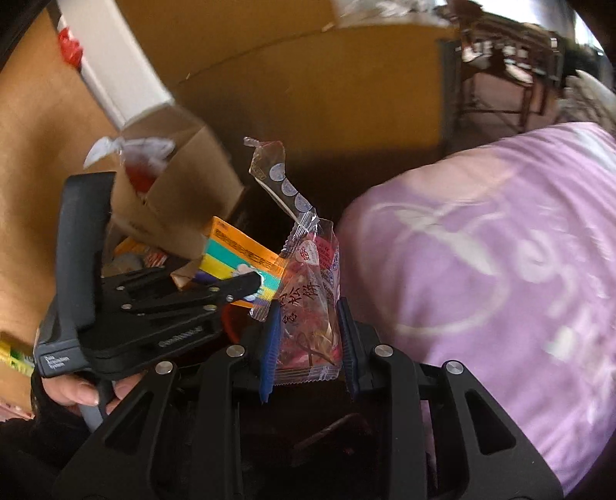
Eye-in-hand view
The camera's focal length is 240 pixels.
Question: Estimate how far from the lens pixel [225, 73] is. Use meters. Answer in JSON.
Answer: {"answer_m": 0.315}

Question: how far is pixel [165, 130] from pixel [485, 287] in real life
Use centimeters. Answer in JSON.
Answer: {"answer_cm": 56.7}

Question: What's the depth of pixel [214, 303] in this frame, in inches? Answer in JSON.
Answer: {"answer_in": 5.9}

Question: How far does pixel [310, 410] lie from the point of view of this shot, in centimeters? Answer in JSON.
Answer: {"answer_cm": 54.7}

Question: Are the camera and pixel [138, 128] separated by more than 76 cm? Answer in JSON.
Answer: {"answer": false}

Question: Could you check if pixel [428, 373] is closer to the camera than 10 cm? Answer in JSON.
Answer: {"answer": true}

